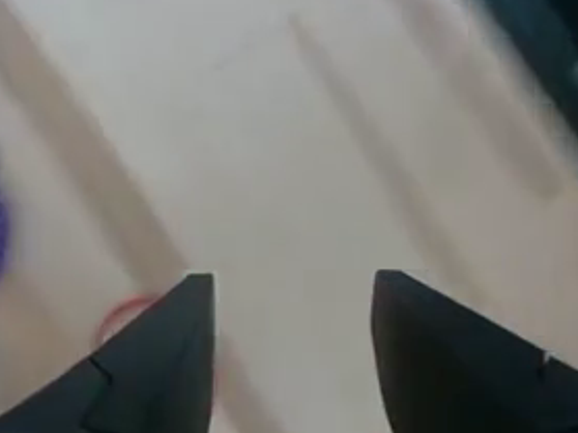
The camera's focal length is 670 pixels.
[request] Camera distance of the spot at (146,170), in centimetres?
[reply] 19.4 cm
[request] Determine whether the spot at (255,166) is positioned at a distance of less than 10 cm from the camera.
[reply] no
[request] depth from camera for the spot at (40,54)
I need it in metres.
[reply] 0.189 m
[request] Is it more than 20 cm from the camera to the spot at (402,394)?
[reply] no
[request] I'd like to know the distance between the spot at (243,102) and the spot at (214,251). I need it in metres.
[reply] 0.046 m
